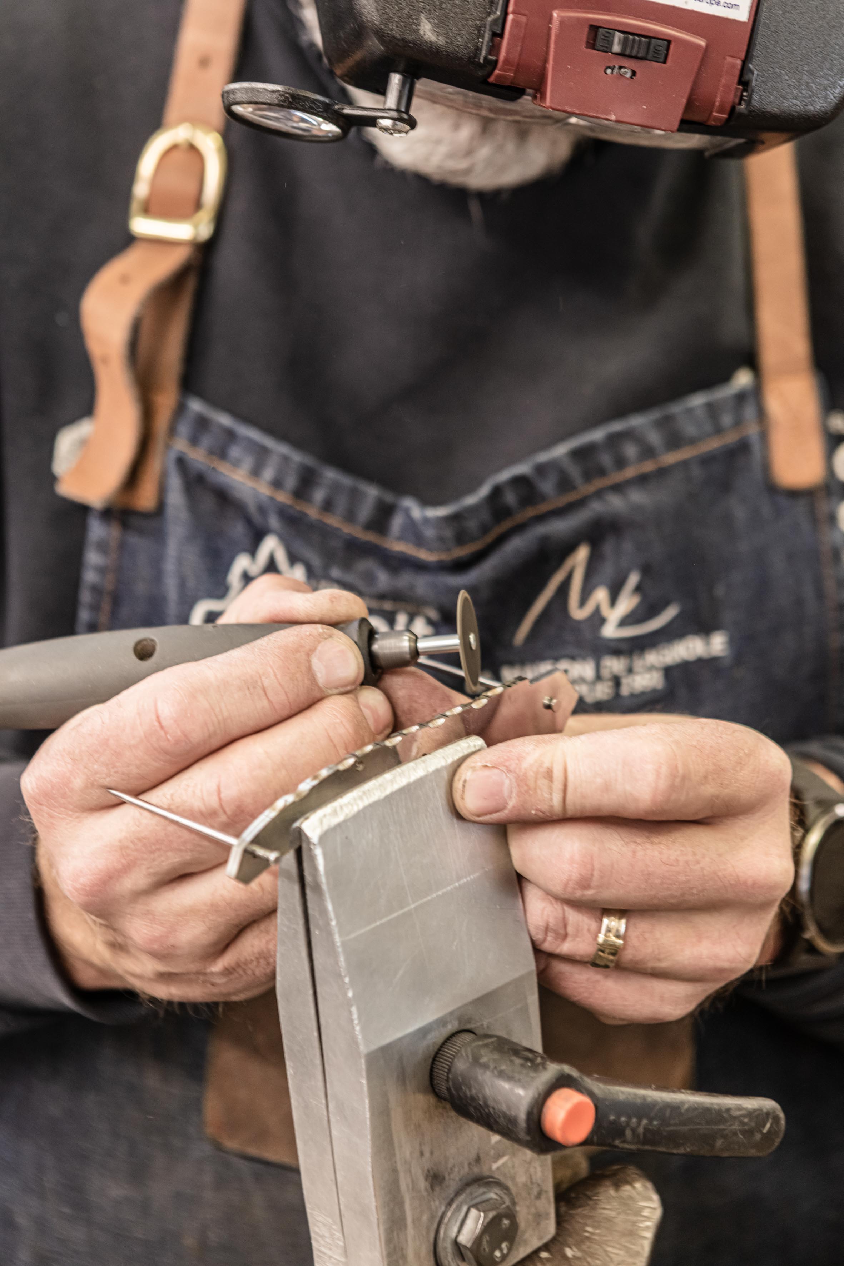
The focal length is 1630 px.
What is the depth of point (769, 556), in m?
0.62
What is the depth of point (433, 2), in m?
0.40
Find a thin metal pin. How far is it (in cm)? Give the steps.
Location: (176, 818)
Opposite edges: (107, 789), (236, 843)
Apparent size = √((236 - 107)² + (843 - 789)²) = 140 px
Real size ≈ 3.3 cm
Distance = focal length × real size / apparent size = 1630 × 3.3 / 140 = 38.4 cm
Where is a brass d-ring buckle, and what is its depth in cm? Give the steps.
Location: (209, 185)
Opposite edges: (161, 241), (200, 123)
Apparent size = √((200 - 161)² + (241 - 123)²) = 124 px
Real size ≈ 4.4 cm
Distance = focal length × real size / apparent size = 1630 × 4.4 / 124 = 57.8 cm
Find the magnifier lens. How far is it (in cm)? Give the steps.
Location: (289, 122)
Opposite edges: (232, 108), (342, 134)
Apparent size = √((342 - 232)² + (134 - 108)²) = 113 px
Real size ≈ 2.9 cm
Distance = focal length × real size / apparent size = 1630 × 2.9 / 113 = 41.8 cm
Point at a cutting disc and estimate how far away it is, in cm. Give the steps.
Location: (468, 643)
Opposite edges: (463, 589), (475, 694)
Apparent size = √((475 - 463)² + (694 - 589)²) = 106 px
Real size ≈ 2.8 cm
Distance = focal length × real size / apparent size = 1630 × 2.8 / 106 = 43.1 cm
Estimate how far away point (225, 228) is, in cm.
59.0
